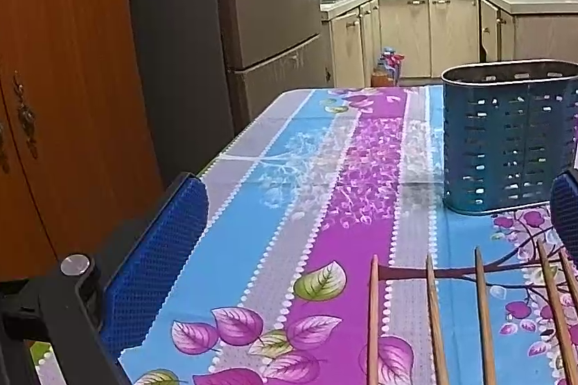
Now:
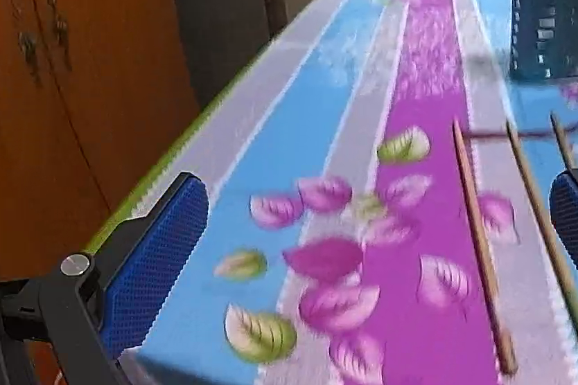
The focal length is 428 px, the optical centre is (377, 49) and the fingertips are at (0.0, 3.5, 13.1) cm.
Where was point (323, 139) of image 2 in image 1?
[248, 266]
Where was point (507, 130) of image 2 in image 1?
[426, 268]
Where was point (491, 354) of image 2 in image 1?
out of view
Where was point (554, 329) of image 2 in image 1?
out of view
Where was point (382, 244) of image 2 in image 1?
[282, 380]
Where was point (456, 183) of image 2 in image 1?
[363, 324]
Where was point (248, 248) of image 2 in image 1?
[164, 370]
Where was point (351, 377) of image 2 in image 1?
out of view
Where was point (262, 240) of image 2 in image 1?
[178, 363]
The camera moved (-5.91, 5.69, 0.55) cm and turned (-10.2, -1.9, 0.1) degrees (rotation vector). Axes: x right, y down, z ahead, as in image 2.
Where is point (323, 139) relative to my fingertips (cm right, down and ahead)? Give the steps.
Same point in image 1: (248, 266)
Lens distortion: too large to triangulate
Estimated depth ≈ 36.8 cm
Right of the camera ≈ -4.7 cm
Down from the camera ≈ 7.9 cm
From the fingertips = (right, down, depth) - fingertips = (-4.7, 7.9, 36.8) - (0.0, 3.5, 13.1) = (-4.7, 4.4, 23.7) cm
Between the fingers? no
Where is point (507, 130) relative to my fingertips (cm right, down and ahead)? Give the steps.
Same point in image 1: (426, 268)
Lens distortion: large, but it has little effect on this depth
Corrected for the turn = (426, 268) rotated by (10.2, 1.9, -0.1) degrees = (437, 180)
Disparity in x = 437 - 507 = -70 px
Pixels from centre = 437 - 377 = 60 px
Depth = (focal length * move right - pixels from centre * move ahead) / disparity = (428 * (-5.91) - 60 * 0.55) / (-70) = (-2529.48 - 33) / (-70) = -2562.48 / (-70) = 36.6 cm
Right of the camera ≈ 11.7 cm
Down from the camera ≈ 7.3 cm
From the fingertips = (right, down, depth) - fingertips = (11.7, 7.3, 36.6) - (0.0, 3.5, 13.1) = (11.7, 3.8, 23.5) cm
Between the fingers? no
